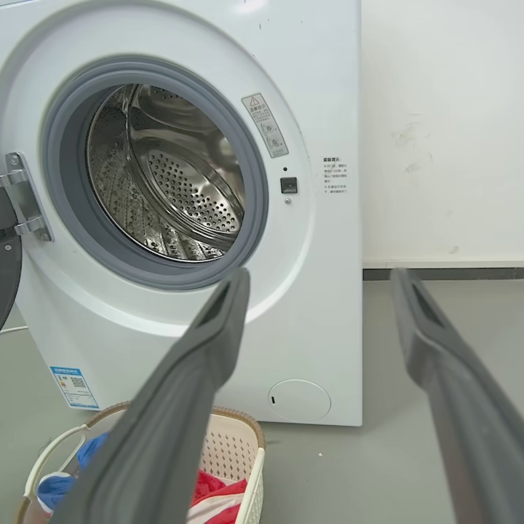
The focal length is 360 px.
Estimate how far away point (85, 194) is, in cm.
59.3
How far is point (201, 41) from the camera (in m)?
0.43
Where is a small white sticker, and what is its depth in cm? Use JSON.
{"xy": [256, 108], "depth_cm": 45.6}
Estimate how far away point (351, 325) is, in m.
0.56
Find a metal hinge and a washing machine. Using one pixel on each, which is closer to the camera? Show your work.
Metal hinge: at (14, 180), depth ≈ 52.6 cm
Washing machine: at (117, 159), depth ≈ 86.2 cm
Comparison: 52.6 < 86.2
Closer: metal hinge
